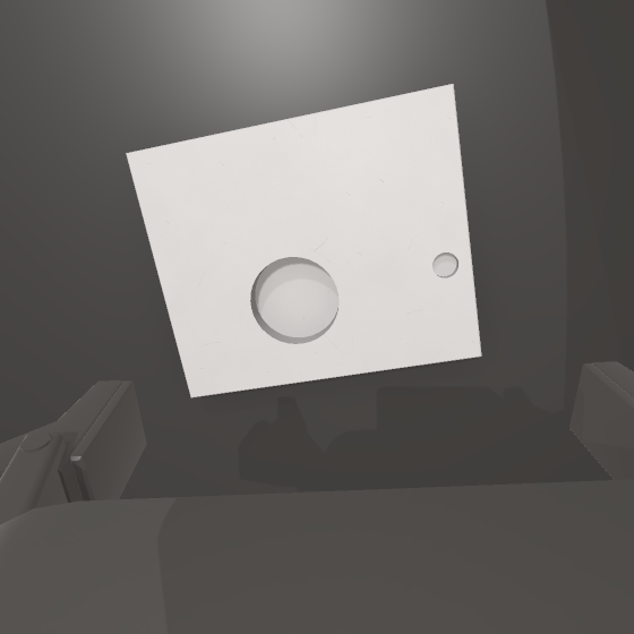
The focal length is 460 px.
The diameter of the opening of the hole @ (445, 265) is 0.5in.
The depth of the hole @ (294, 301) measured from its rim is 0.4in.
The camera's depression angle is 75 degrees.
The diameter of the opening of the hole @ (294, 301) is 1.7in.
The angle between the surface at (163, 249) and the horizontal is 0 degrees.
